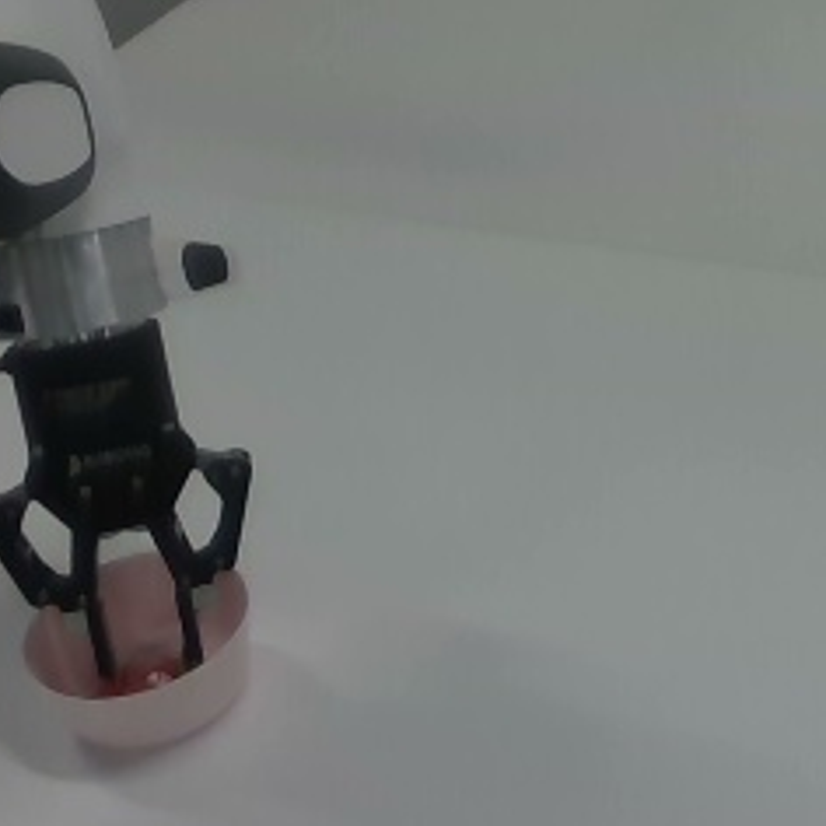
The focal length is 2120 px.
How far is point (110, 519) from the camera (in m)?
1.067
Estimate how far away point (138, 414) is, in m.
1.042
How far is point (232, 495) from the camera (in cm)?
107.3
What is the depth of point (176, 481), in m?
1.069
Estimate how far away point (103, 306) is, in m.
1.021
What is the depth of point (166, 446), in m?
1.066
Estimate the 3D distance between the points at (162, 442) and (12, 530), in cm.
8.6
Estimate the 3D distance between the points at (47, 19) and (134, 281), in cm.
13.1
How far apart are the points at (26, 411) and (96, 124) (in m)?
0.146
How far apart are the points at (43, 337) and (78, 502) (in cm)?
8.6
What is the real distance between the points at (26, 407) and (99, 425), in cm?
4.0
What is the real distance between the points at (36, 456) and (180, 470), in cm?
7.0
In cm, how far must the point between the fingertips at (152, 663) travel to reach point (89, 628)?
3.8
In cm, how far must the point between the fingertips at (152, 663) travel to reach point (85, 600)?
5.1
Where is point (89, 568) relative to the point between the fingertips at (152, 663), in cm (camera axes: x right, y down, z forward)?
-2.5, -5.1, -2.8
